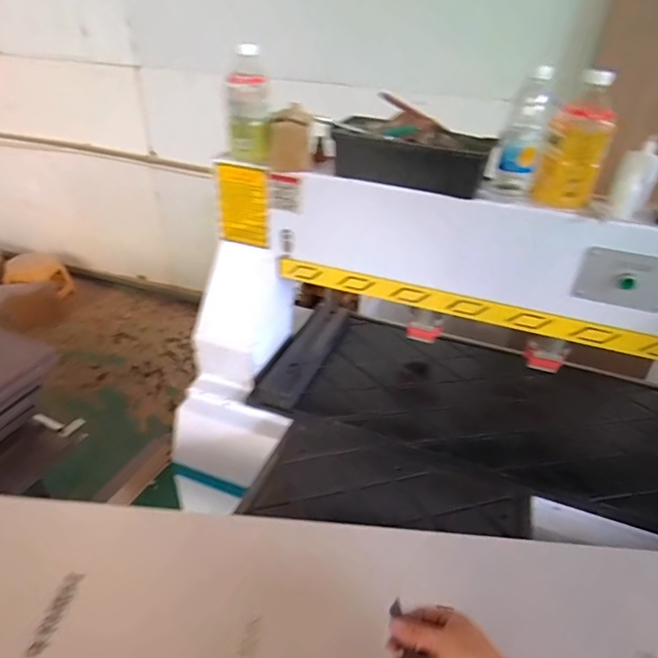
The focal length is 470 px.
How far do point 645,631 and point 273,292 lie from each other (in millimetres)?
890

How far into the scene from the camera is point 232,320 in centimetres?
108.5

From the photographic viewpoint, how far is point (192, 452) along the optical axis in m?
1.07

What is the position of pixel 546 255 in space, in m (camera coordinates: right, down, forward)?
(0.400, -0.135, 0.864)

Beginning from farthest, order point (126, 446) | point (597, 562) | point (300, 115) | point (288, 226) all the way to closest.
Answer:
1. point (126, 446)
2. point (288, 226)
3. point (300, 115)
4. point (597, 562)

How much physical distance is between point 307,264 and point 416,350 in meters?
0.39

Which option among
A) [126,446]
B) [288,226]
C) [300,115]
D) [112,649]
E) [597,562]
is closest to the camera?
[112,649]

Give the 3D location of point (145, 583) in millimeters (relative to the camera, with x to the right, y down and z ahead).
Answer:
(-271, 377, 695)

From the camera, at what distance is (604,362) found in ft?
4.35

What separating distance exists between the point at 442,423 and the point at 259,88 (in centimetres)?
80.6

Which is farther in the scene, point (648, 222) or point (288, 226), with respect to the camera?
point (288, 226)

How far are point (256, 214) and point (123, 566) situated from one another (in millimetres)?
705

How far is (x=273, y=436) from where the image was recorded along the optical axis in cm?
101.8

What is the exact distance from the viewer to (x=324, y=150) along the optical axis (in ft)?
3.27

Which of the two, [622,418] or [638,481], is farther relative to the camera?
[622,418]

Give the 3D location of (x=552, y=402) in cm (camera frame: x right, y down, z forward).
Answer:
(51.9, 17.0, 108.9)

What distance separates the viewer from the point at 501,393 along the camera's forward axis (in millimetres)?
1119

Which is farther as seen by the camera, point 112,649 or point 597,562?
point 597,562

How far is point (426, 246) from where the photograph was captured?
988mm

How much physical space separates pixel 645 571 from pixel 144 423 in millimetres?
1771

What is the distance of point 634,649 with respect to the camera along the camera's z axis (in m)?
0.66

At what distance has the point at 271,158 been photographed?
97.7 centimetres

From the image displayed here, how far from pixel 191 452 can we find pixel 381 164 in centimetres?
74.5
